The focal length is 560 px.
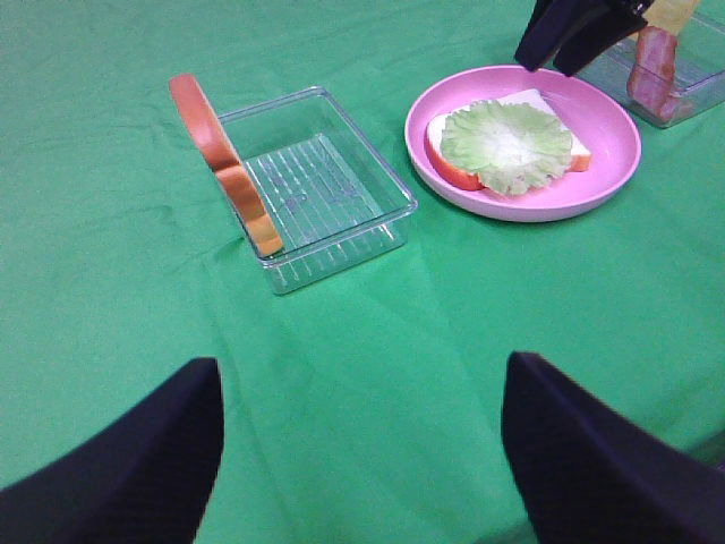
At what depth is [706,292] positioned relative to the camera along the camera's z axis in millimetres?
430

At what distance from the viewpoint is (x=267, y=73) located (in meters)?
0.658

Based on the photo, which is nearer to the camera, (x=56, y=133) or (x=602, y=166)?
(x=602, y=166)

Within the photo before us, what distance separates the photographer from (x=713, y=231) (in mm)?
469

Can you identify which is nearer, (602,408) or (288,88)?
(602,408)

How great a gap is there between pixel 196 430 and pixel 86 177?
51.5 centimetres

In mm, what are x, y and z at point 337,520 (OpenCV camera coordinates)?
(-14, 163, 335)

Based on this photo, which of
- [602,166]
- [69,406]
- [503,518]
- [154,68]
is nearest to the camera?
[503,518]

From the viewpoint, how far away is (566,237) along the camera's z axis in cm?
47.1

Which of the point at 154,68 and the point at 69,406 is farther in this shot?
the point at 154,68

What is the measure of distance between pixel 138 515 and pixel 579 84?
58.0cm

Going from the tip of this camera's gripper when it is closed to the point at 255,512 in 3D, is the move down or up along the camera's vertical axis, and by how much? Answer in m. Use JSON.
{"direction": "down", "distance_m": 0.128}

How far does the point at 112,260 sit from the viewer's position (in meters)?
0.476

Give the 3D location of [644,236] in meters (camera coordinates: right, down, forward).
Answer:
(0.236, -0.009, 0.469)

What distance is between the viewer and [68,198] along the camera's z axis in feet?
1.739

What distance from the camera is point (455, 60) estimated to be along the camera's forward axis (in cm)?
65.8

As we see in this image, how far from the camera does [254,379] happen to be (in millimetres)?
397

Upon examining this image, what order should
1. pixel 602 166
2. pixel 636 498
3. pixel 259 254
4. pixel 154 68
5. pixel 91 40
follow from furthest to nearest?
1. pixel 91 40
2. pixel 154 68
3. pixel 602 166
4. pixel 259 254
5. pixel 636 498

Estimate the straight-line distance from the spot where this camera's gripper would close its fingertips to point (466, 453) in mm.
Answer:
266

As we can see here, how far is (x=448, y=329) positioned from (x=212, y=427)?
1.056 feet

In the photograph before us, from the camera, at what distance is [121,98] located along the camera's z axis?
0.636 metres

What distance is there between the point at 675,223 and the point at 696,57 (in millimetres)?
275

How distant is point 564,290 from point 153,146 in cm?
41.9

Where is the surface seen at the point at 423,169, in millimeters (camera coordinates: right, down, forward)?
(56, -69, 493)

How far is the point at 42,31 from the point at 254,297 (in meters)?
0.561

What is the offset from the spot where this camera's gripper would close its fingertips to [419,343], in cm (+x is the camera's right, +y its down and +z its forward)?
(4.4, 3.9, 28.9)

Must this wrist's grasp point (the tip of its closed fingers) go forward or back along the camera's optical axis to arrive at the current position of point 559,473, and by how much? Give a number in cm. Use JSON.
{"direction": "back", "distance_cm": 2.7}
